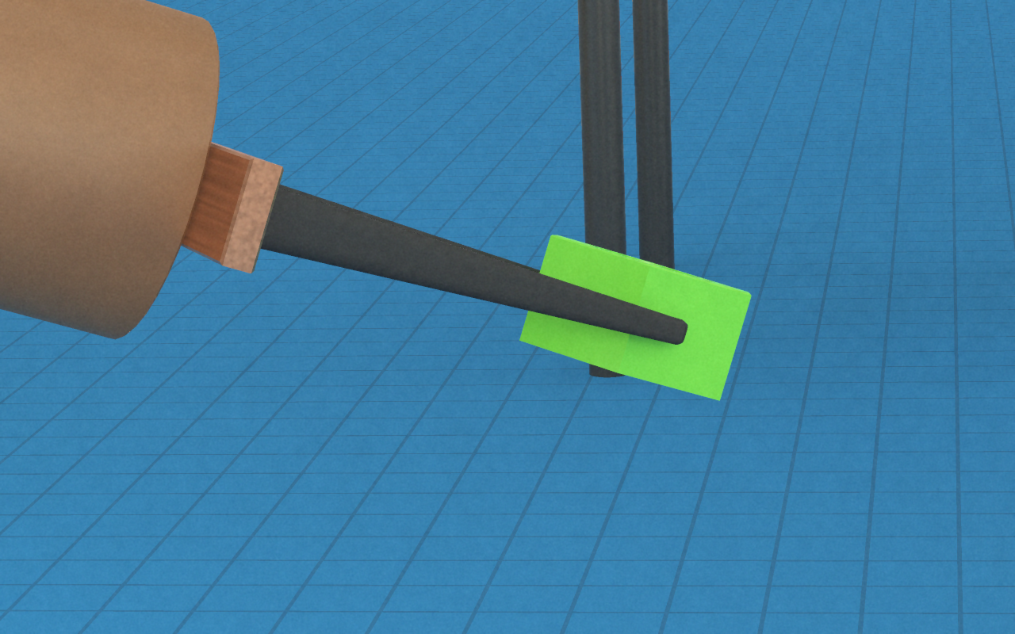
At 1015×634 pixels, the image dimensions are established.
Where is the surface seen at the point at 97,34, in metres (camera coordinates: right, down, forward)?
(-0.069, -0.047, 0.547)

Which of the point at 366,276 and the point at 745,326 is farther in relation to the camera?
the point at 366,276

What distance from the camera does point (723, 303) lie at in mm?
595

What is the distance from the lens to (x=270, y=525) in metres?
1.860

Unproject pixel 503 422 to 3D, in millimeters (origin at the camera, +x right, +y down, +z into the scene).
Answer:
(-2, 68, 2096)

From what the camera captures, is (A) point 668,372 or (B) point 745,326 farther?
(B) point 745,326

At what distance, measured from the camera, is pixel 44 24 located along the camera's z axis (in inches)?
21.39

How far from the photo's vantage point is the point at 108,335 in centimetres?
56.9

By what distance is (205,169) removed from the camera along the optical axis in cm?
54.8

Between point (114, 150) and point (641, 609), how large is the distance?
3.754 feet

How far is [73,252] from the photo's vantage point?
0.546m

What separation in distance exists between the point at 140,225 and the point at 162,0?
4.534 meters

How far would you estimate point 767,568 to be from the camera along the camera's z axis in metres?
1.733

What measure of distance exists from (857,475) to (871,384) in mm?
250

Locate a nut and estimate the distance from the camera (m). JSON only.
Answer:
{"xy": [653, 292], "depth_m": 0.589}

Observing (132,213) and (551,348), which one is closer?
(132,213)

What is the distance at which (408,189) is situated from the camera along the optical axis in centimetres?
307.3

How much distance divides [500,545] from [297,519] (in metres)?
0.137
